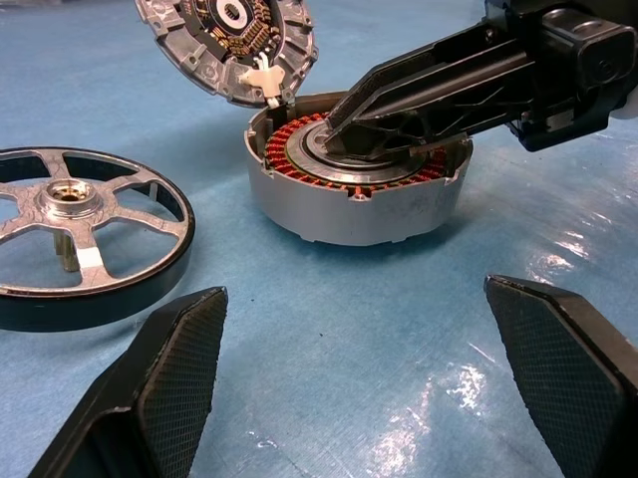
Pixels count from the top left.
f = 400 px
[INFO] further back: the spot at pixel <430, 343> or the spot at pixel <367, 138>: the spot at pixel <367, 138>
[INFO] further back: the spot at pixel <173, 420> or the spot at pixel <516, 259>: the spot at pixel <516, 259>
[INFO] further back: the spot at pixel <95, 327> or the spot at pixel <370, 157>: the spot at pixel <370, 157>
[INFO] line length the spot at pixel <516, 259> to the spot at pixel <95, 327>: 0.158 m
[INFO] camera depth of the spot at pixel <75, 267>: 0.143 m
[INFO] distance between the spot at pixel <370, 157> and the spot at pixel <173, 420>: 0.115 m
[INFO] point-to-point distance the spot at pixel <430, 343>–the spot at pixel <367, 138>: 0.077 m
